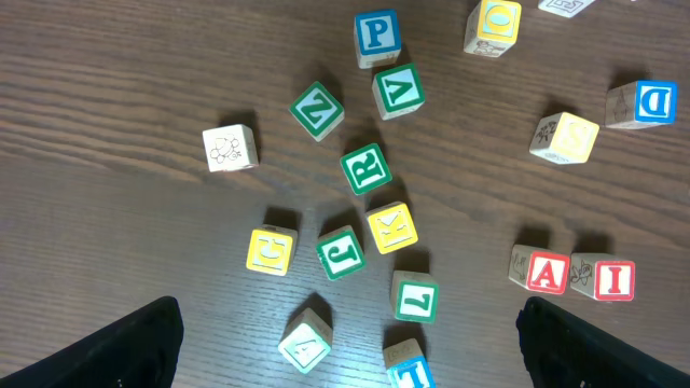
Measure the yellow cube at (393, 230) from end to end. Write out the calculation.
Real size: about 3.3 cm
Edge pixels: (384, 205), (400, 248)
Size in the image = sqrt((400 - 384)^2 + (248 - 205)^2) = 46 px
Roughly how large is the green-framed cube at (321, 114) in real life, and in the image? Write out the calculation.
Real size: about 3.3 cm
Edge pixels: (301, 95), (334, 127)
Size in the image = sqrt((334 - 301)^2 + (127 - 95)^2) = 46 px
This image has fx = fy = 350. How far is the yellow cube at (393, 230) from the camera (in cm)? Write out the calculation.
Distance = focal length * real size / size in the image = 350 * 3.3 / 46 = 25.1 cm
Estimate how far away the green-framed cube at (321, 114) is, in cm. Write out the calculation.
Distance = focal length * real size / size in the image = 350 * 3.3 / 46 = 25.1 cm
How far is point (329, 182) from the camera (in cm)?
28.5
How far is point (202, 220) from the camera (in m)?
0.285
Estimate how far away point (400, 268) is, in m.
0.288
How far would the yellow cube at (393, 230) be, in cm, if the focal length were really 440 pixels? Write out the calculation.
Distance = focal length * real size / size in the image = 440 * 3.3 / 46 = 31.6 cm
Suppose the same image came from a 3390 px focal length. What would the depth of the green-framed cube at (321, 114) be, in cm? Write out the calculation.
Distance = focal length * real size / size in the image = 3390 * 3.3 / 46 = 243.2 cm
